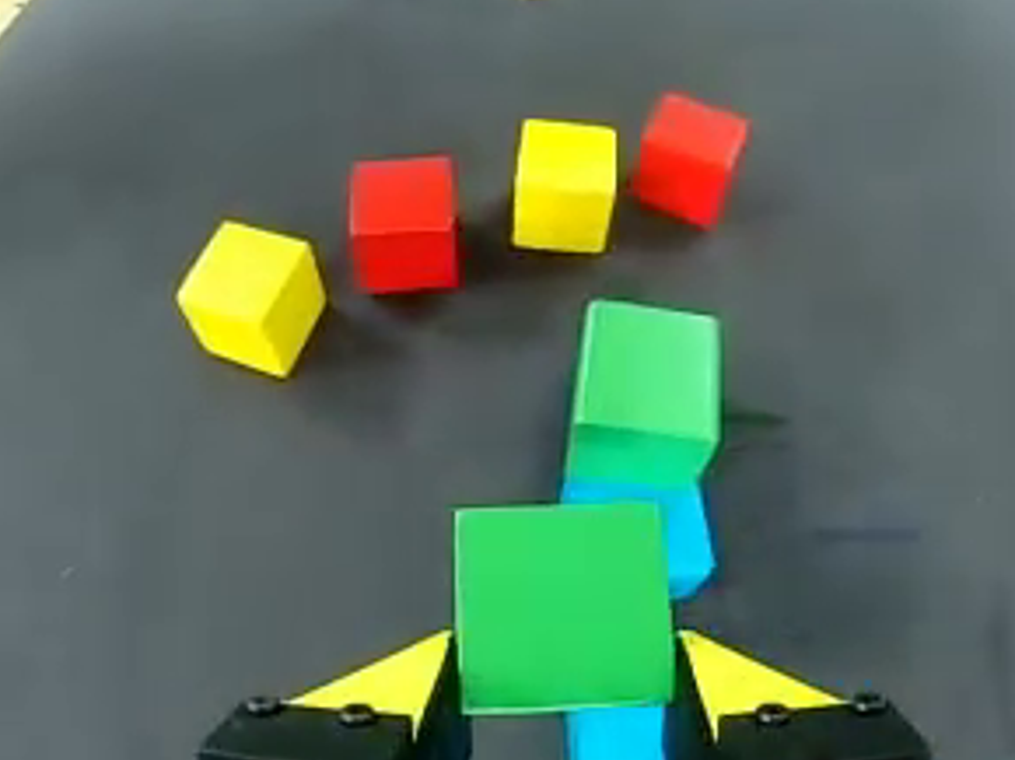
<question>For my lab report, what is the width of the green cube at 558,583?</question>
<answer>Probably around 2.9 cm.</answer>
